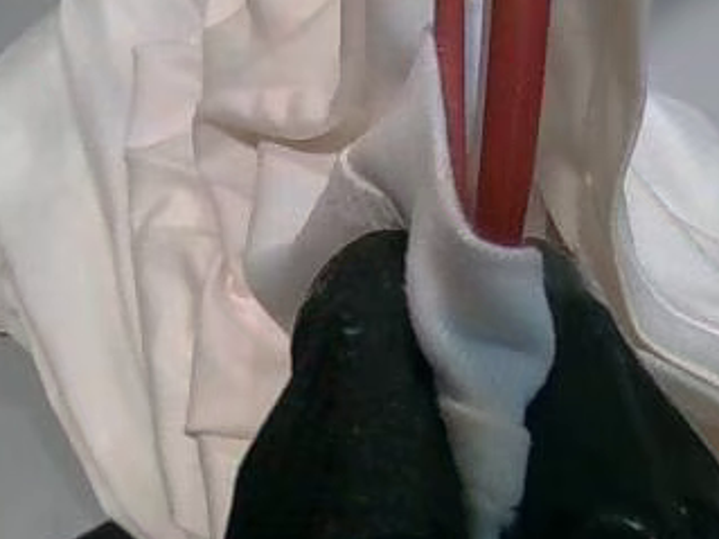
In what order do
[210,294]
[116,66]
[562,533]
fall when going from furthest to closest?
[116,66] > [210,294] > [562,533]

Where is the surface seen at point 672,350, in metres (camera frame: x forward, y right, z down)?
(0.108, 0.037, 0.010)

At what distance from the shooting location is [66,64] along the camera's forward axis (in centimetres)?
35.7

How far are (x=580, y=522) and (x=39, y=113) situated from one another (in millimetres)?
335

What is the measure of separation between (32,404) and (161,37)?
0.146 metres

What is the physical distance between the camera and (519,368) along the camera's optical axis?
0.216 feet

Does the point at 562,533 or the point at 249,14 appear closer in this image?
the point at 562,533

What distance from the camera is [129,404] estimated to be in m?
0.276

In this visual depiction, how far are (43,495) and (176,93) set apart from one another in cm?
14.1

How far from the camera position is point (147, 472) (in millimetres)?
264

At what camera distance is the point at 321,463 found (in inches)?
2.35

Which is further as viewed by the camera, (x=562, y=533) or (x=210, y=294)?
(x=210, y=294)

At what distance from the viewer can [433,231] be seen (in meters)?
0.067

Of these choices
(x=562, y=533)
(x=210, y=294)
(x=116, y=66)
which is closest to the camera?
(x=562, y=533)

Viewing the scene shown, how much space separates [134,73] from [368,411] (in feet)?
0.996

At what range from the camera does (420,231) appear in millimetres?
68

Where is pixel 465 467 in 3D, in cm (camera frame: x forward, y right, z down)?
(6.4, 0.7, 1.4)

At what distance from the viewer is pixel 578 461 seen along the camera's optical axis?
6.1 cm

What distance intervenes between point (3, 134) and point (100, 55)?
4.8cm

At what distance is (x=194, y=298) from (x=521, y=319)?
8.64 inches

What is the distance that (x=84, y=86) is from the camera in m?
0.346

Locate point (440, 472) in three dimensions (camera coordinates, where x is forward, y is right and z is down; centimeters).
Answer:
(6.0, 0.5, 1.3)
